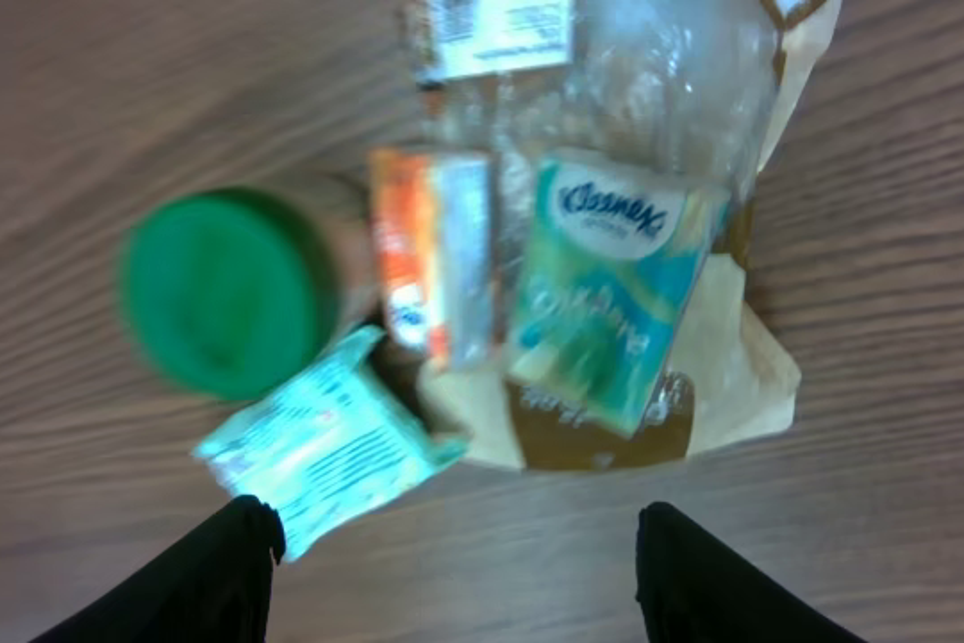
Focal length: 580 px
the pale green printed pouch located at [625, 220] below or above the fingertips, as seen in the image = above
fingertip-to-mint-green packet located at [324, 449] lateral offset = 66 mm to the left
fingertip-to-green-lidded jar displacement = 65 mm to the left, then 11 mm up, then 89 mm forward
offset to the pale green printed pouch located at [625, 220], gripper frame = 42 mm to the right, then 31 mm up, then 81 mm forward
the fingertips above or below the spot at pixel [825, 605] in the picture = above
